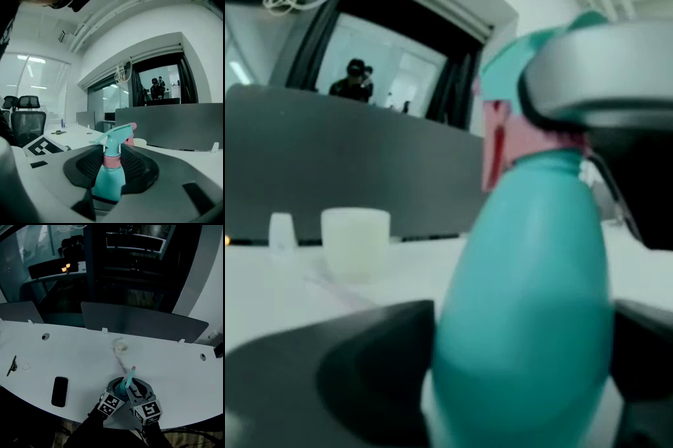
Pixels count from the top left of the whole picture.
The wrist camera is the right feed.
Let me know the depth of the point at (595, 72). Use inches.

Roughly 1.5 inches.

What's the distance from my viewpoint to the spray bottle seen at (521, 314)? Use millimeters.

Estimated at 40 millimeters.

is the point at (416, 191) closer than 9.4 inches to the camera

Nope

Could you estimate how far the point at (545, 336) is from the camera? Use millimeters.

It's 38 millimeters away.

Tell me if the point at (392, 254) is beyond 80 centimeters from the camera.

Nope

